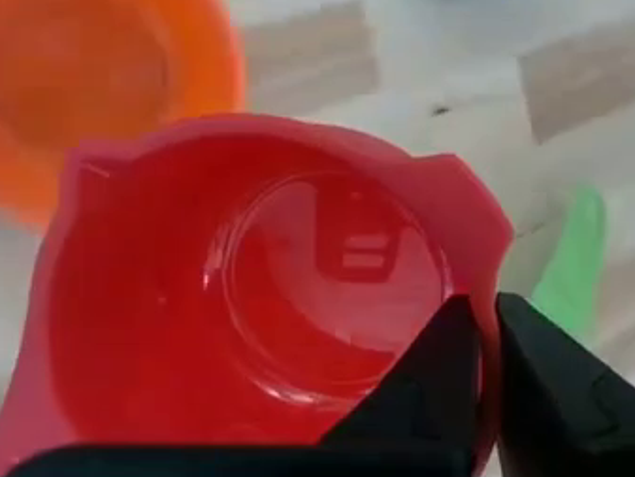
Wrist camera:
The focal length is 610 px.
- Checking: how far is the orange cup at pixel [55, 65] from my camera right now? Tell me briefly.
- 215 millimeters.
- Checking: how far is pixel [130, 349] from my camera right now? Tell me briefly.
- 119 millimeters.
- Checking: how far is pixel [257, 364] from my camera right now? Tell me briefly.
- 126 millimeters.
- Checking: how far is pixel [620, 364] from my camera right now? Tell me briefly.
- 353 millimeters.
